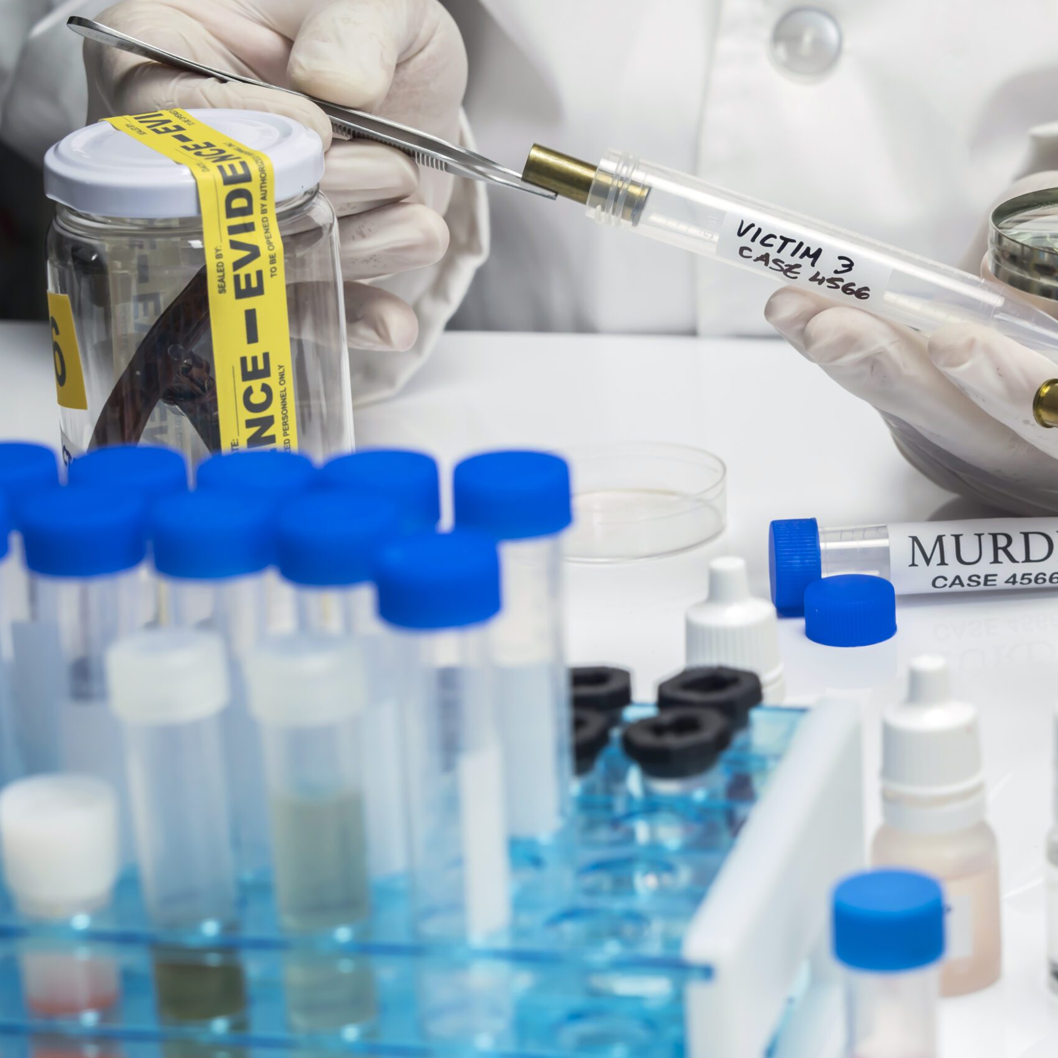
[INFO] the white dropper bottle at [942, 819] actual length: 2.3 inches
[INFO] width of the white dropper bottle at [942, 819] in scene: 0.8 inches
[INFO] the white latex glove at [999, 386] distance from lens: 21.7 inches
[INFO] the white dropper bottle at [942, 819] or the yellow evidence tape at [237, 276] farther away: the yellow evidence tape
